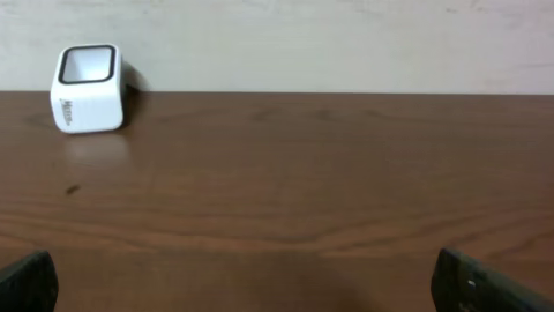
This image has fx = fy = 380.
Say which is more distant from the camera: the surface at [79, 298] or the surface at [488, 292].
the surface at [79, 298]
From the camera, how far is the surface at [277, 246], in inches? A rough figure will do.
13 in
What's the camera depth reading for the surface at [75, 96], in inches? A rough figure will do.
18 in
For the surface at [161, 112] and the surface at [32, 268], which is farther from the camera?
the surface at [161, 112]
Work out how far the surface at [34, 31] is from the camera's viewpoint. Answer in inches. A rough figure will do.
21 in
